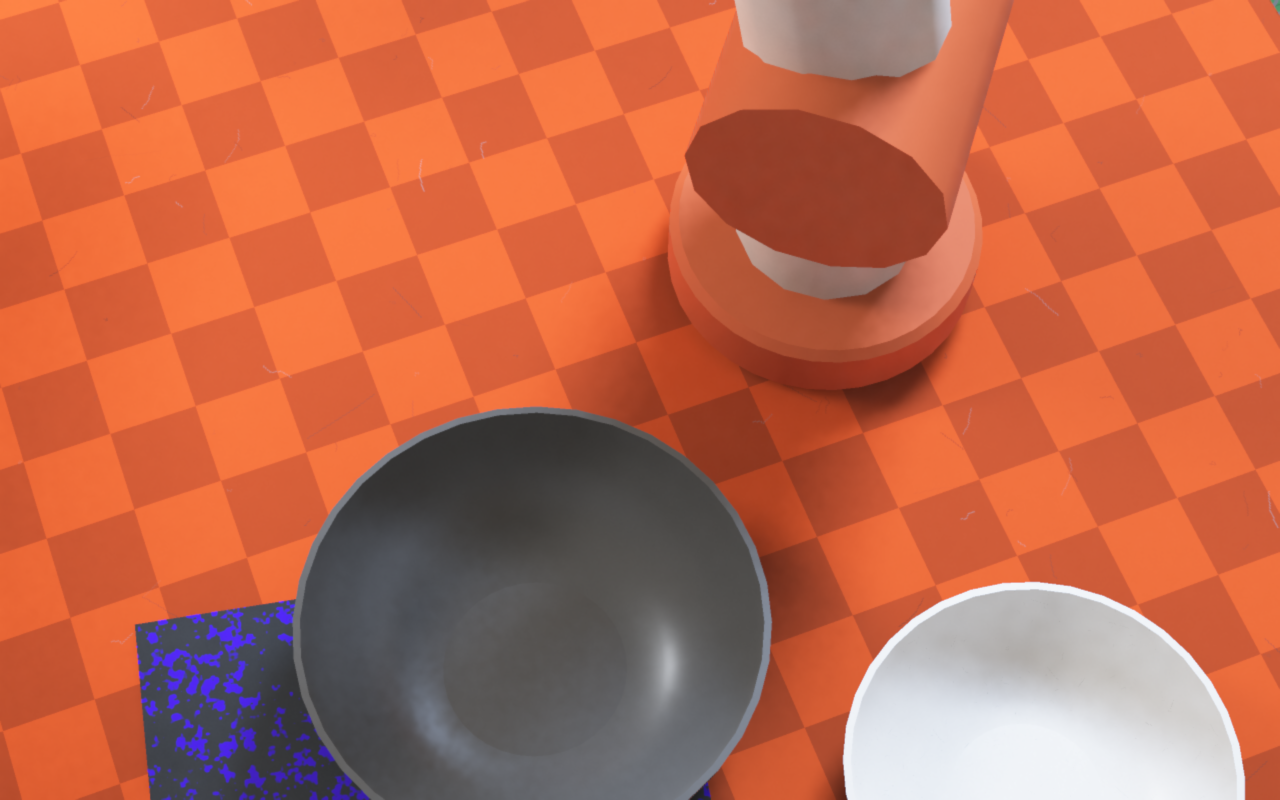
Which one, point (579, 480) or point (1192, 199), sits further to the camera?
point (1192, 199)

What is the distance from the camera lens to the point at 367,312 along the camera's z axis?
3.526ft

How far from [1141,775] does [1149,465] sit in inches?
5.84

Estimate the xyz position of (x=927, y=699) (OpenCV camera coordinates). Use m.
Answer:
(0.121, 0.126, 0.982)

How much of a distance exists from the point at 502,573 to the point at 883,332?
0.655ft

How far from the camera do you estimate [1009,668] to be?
0.991 metres

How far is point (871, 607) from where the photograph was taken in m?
1.015

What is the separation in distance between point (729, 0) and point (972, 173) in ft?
0.498

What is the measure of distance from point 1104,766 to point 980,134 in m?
0.319

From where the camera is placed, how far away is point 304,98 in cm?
112.7

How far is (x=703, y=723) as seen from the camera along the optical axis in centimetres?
96.5

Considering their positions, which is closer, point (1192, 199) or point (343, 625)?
point (343, 625)

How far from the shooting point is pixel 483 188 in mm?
1106

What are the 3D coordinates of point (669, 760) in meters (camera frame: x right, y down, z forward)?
(0.012, 0.149, 0.961)

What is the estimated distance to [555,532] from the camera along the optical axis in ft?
3.331

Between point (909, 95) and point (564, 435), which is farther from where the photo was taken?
point (564, 435)

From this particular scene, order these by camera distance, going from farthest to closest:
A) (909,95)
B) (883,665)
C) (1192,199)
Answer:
(1192,199) → (883,665) → (909,95)

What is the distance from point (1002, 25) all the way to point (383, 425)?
324 millimetres

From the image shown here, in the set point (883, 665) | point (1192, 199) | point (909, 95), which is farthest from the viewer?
point (1192, 199)

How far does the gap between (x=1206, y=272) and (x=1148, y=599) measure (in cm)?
17.1

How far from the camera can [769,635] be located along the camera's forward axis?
0.944m

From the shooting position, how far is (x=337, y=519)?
96.6 cm

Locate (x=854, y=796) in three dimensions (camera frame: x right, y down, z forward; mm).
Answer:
(86, 158, 931)
